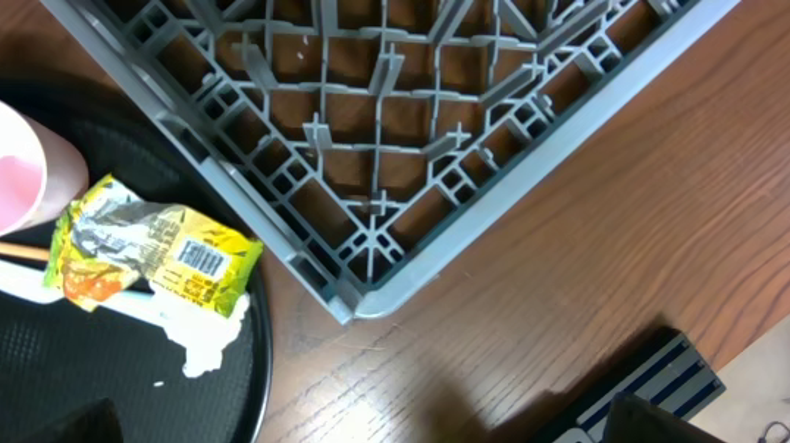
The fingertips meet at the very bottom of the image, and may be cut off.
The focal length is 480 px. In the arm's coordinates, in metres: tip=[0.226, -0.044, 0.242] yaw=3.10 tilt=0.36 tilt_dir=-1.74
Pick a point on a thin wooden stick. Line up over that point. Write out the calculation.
Thin wooden stick: pixel (3, 248)
Going straight down, the gripper lands at: (349, 307)
Error right in the picture ~ -0.236 m
Error up in the picture ~ 0.026 m
Picture right, in the arm's axes = (cos(yaw), sin(yaw)) = (cos(3.10), sin(3.10)) = (-0.999, 0.042)
Picture up, in the arm's axes = (-sin(yaw), cos(yaw)) = (-0.042, -0.999)
Move = error right * picture right + error up * picture up = -0.236 * (-0.999, 0.042) + 0.026 * (-0.042, -0.999) = (0.235, -0.036) m
Goal = tip + move = (0.226, -0.044) + (0.235, -0.036) = (0.461, -0.080) m
Length of the move = sqrt(0.235**2 + (-0.036)**2) = 0.238 m
Lined up before the move (within 0.02 m)? 0.238 >= 0.02, so no
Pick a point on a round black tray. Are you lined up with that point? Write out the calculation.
Round black tray: pixel (6, 360)
Going straight down, the gripper lands at: (349, 307)
Error right in the picture ~ -0.244 m
Error up in the picture ~ -0.054 m
Picture right, in the arm's axes = (cos(yaw), sin(yaw)) = (cos(3.10), sin(3.10)) = (-0.999, 0.042)
Picture up, in the arm's axes = (-sin(yaw), cos(yaw)) = (-0.042, -0.999)
Move = error right * picture right + error up * picture up = -0.244 * (-0.999, 0.042) + (-0.054) * (-0.042, -0.999) = (0.246, 0.044) m
Goal = tip + move = (0.226, -0.044) + (0.246, 0.044) = (0.472, 0.000) m
Length of the move = sqrt(0.246**2 + 0.044**2) = 0.250 m
Lined up (within 0.02 m)? 0.250 >= 0.02, so no
